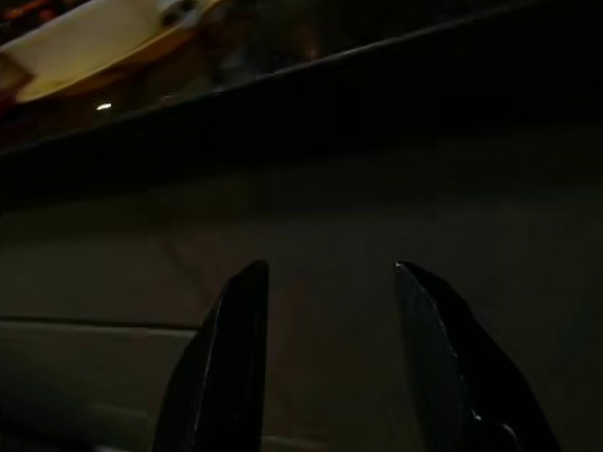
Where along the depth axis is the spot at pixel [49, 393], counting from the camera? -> That's 32.5in.
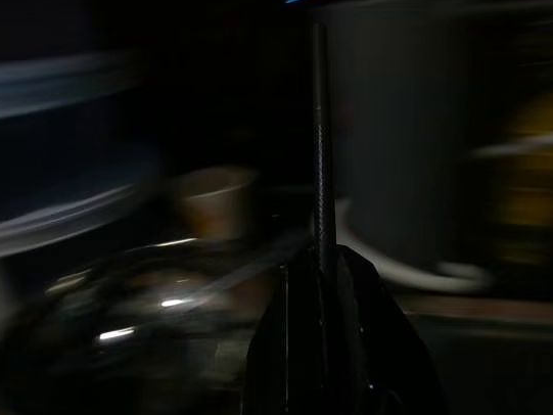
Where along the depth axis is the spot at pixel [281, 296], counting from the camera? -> That's 3.2in.
